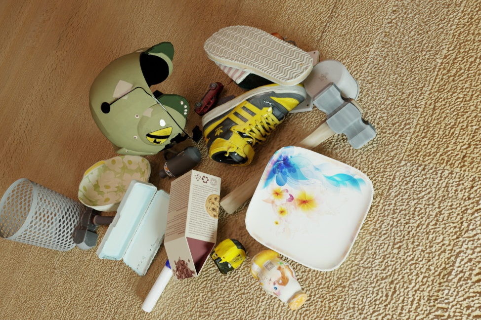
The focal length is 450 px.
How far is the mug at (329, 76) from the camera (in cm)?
84.8
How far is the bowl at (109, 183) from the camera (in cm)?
111.2
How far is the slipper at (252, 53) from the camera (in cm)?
91.9
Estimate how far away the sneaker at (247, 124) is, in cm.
92.0
